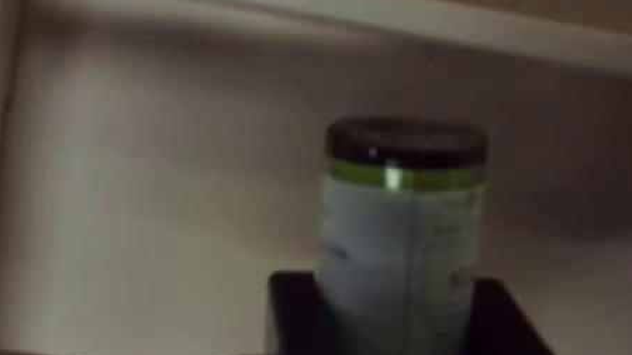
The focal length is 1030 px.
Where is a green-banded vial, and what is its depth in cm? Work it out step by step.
Position in the image: (403, 259)
Opposite edges: (336, 315), (466, 327)
Apparent size = √((466 − 336)² + (327 − 315)²) = 131 px
True size ≈ 2.0 cm
Distance = focal length × true size ÷ apparent size = 1030 × 2.0 ÷ 131 = 15.7 cm
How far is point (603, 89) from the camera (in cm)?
20.3
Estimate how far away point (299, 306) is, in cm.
15.5
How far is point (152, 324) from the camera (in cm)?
21.6
